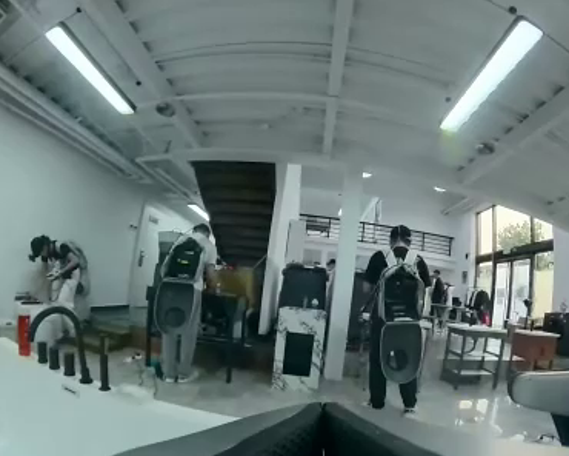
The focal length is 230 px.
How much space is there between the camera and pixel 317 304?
3135 millimetres

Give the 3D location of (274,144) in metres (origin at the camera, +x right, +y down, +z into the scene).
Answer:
(-0.177, -1.353, 3.835)

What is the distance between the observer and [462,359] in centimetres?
240.9

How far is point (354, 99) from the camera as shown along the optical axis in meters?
2.717

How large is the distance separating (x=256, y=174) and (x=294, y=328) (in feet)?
9.968

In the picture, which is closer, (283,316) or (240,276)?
(283,316)

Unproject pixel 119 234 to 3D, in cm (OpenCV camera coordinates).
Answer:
(-365.7, -0.7, 481.7)

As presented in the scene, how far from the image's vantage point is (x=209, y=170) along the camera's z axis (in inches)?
180.09

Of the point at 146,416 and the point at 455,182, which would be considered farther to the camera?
the point at 455,182

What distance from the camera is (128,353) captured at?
2856mm

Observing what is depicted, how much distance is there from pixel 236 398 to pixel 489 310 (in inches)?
363.60

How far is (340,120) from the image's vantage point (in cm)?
327.7

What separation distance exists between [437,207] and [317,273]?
6.954 meters

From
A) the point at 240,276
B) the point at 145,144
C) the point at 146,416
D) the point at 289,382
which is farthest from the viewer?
the point at 145,144

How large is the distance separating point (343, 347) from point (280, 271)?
1.946 metres

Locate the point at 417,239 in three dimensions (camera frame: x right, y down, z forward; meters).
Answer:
(4.780, 0.248, 7.648)

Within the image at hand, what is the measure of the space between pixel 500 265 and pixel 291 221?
797.0 cm

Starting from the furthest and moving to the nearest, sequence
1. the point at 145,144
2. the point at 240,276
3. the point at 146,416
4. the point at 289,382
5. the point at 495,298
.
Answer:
the point at 495,298
the point at 145,144
the point at 240,276
the point at 289,382
the point at 146,416

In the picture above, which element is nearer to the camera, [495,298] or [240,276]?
[240,276]

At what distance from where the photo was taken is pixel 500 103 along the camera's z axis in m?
2.019

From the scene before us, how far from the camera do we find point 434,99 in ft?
7.890

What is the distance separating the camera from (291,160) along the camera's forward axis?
3.967m

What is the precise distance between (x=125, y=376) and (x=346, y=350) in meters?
3.062
